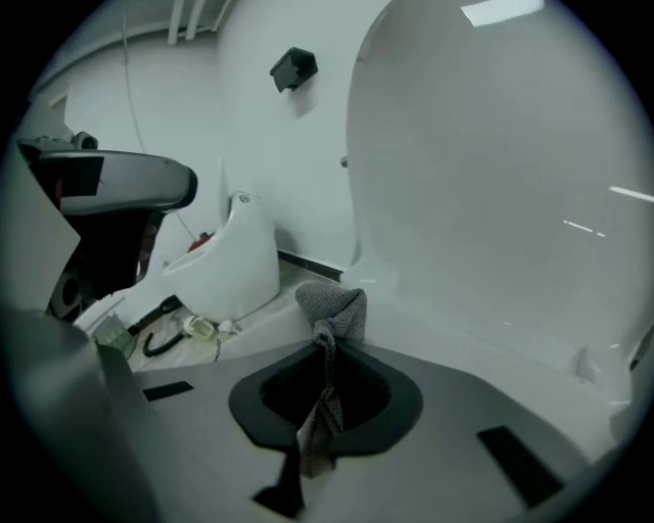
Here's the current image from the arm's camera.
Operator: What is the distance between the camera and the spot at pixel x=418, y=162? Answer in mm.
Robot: 130
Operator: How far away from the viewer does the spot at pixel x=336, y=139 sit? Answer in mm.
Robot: 520
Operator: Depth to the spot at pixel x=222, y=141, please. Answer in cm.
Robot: 103.3
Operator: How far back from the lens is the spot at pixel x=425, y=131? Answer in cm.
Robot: 11.2
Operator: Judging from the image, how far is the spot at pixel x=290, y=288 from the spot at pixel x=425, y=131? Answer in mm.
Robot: 990
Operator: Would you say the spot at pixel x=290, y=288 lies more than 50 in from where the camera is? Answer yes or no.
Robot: no
